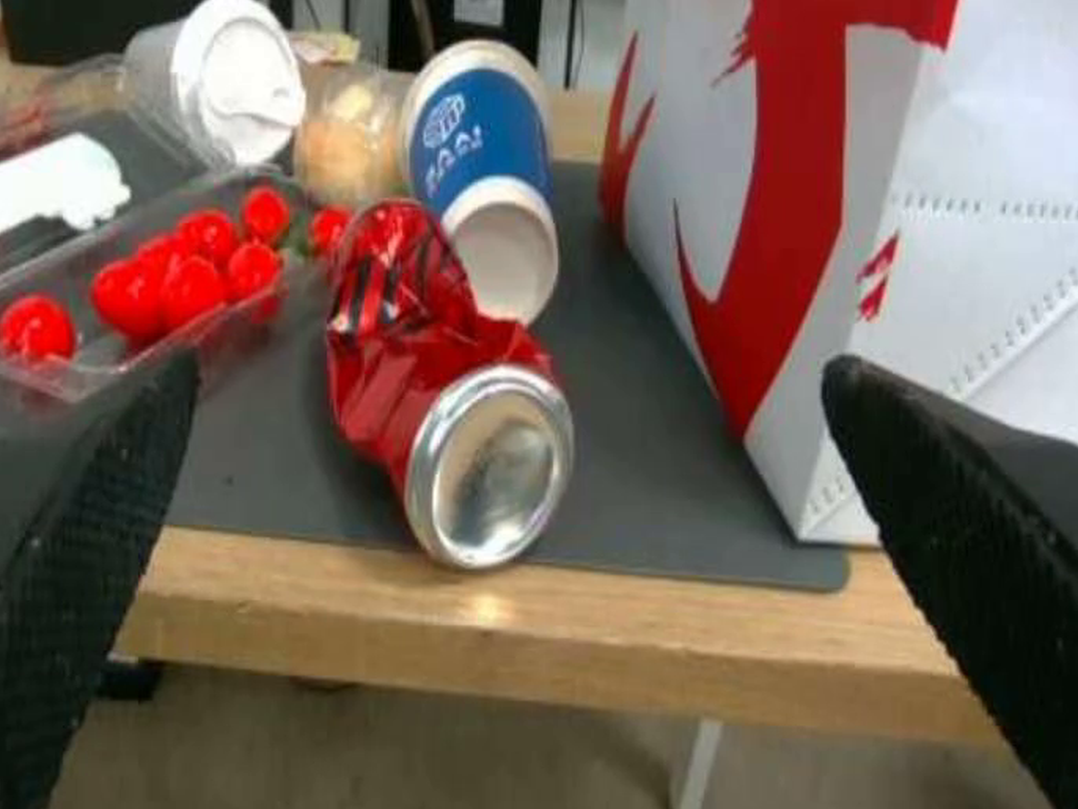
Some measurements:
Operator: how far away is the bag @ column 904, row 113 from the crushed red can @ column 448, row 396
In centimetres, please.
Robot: 14.5 cm
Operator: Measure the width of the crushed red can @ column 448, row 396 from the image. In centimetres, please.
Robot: 7.1 cm
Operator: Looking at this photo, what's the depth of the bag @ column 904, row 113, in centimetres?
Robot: 21.7 cm
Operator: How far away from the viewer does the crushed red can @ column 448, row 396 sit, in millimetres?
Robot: 226 mm
